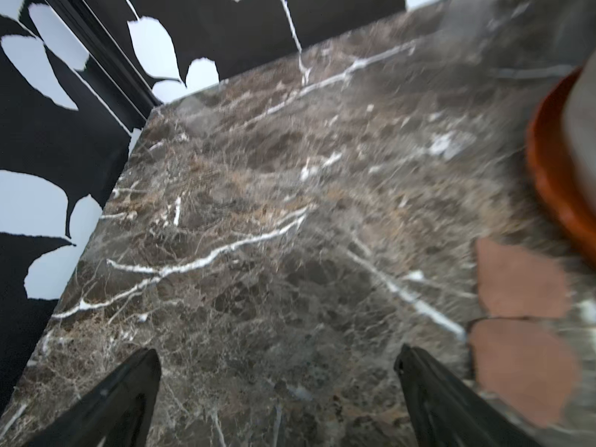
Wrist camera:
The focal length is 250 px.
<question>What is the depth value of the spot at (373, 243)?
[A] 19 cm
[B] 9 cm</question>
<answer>[A]</answer>
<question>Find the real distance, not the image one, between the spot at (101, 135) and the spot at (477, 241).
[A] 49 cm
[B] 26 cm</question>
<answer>[A]</answer>
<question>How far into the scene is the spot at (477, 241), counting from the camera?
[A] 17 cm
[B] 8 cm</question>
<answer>[A]</answer>
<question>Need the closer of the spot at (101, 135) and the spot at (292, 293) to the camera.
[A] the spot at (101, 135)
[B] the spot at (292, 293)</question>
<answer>[B]</answer>
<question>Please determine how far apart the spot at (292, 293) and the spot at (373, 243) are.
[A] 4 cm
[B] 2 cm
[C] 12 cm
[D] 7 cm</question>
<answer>[D]</answer>
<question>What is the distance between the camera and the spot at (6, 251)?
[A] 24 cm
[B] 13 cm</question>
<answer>[A]</answer>
